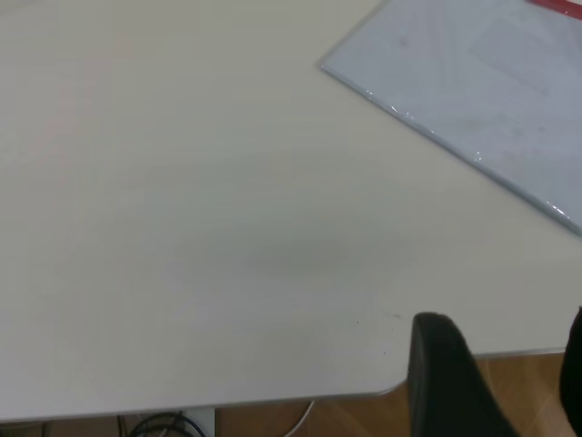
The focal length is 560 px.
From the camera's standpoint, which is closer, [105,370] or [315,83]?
[105,370]

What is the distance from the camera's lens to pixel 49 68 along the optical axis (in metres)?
0.595

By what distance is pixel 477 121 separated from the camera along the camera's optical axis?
1.833ft

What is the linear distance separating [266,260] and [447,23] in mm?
338

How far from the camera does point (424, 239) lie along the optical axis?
0.505 meters

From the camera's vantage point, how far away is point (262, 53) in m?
0.601

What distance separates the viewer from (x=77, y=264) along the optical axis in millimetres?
499

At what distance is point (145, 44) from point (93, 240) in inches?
9.20

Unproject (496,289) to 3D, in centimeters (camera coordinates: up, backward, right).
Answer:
(-5.6, -48.5, 17.2)

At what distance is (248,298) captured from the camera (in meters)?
0.484

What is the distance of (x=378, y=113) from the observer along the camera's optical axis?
56.6 centimetres

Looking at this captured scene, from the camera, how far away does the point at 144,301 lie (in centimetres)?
48.4

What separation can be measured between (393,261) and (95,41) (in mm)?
399

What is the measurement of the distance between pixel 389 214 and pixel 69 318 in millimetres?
296

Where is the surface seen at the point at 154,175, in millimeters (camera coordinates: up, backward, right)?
(48, -538, -138)

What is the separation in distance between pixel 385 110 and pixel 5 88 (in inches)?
15.51

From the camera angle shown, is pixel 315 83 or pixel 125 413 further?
pixel 315 83

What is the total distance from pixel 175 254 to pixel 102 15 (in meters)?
0.307

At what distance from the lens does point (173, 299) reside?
1.589ft

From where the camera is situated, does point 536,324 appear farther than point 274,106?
No

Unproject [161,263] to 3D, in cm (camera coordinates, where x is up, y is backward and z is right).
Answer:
(-3.4, -49.9, -12.1)
